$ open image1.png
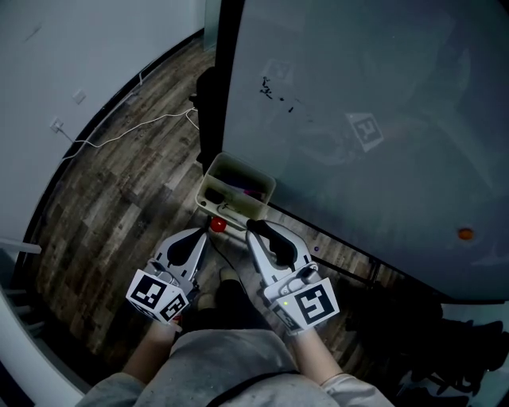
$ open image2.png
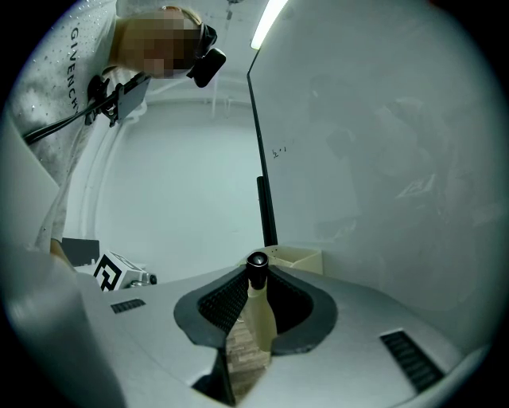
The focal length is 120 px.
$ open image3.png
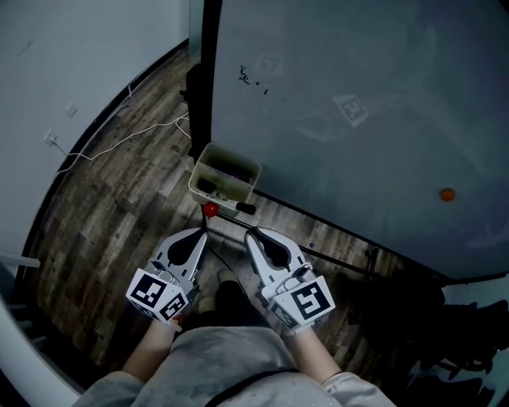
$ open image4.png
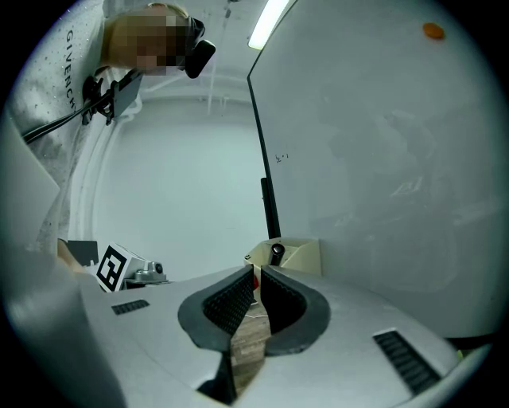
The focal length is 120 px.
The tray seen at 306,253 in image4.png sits 0.17 meters from the camera.
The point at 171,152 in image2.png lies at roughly 1.52 meters from the camera.
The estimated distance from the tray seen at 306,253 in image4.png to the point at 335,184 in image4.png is 0.12 meters.
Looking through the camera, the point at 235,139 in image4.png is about 1.89 meters away.
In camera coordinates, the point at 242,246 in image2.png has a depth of 1.54 meters.
